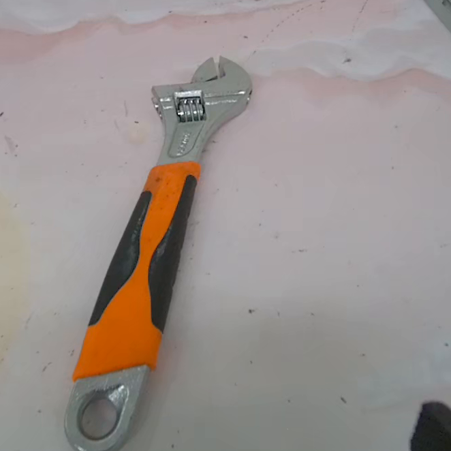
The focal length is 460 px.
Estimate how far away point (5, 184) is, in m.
0.23
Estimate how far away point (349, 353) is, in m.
0.18
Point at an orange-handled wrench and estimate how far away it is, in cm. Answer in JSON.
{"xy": [128, 319], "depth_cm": 17.0}
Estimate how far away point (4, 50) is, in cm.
29.8
